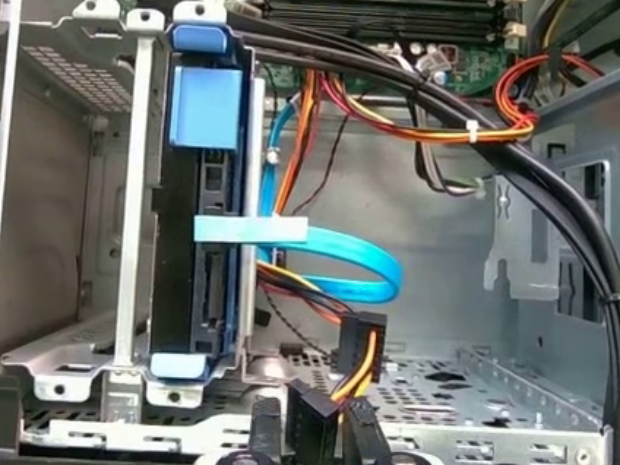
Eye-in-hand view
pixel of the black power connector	column 358, row 351
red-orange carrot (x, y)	Not in view
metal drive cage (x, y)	column 125, row 259
